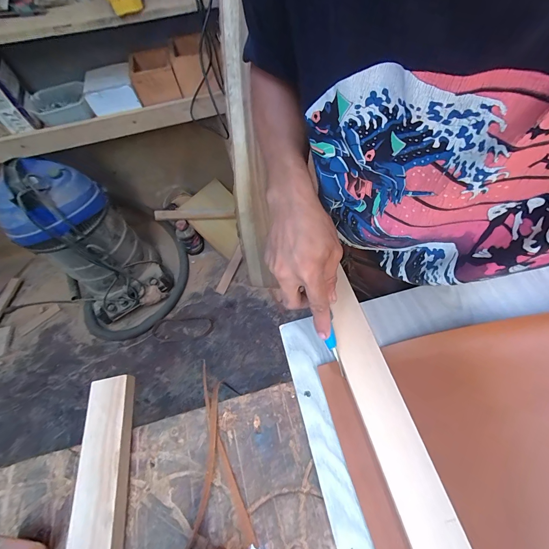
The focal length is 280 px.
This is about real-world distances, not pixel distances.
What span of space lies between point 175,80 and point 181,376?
108.9 centimetres

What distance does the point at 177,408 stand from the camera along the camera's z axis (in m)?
1.131

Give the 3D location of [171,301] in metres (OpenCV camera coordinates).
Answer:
(-0.485, 0.123, 1.355)

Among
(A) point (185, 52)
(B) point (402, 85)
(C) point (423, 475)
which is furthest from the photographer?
(A) point (185, 52)

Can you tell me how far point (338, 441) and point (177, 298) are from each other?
117.9 centimetres

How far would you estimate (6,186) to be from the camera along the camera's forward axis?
88.6cm

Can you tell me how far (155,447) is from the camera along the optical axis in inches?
13.18

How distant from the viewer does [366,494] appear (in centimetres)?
28.8

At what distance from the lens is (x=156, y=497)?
0.314 metres

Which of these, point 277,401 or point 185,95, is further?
point 185,95

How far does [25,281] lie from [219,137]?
1.274m

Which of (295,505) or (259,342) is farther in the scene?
(259,342)

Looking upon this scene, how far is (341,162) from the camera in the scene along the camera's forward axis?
273mm

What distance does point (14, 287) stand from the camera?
1.477 meters

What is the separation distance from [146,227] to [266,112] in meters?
1.329

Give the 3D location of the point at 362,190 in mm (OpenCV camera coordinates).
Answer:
(91, -87, 282)

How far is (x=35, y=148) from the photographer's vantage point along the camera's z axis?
93.0cm

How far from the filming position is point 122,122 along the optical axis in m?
0.879

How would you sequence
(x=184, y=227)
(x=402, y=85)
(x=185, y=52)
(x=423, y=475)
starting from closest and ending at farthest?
(x=402, y=85), (x=423, y=475), (x=185, y=52), (x=184, y=227)

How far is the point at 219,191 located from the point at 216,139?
0.841 feet

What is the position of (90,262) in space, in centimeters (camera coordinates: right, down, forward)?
(-69.1, -5.1, 107.8)

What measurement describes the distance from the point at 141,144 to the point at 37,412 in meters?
1.222
